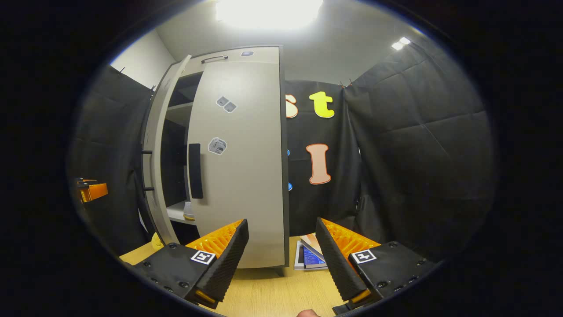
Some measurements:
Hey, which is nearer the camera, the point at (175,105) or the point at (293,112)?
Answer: The point at (175,105).
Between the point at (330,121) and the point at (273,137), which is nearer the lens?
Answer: The point at (273,137).
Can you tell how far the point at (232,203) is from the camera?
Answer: About 30.1 cm.
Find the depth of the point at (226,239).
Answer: About 9.8 cm.
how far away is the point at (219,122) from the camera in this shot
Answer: About 29.4 cm.
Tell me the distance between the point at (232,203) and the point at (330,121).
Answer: About 105.0 cm.
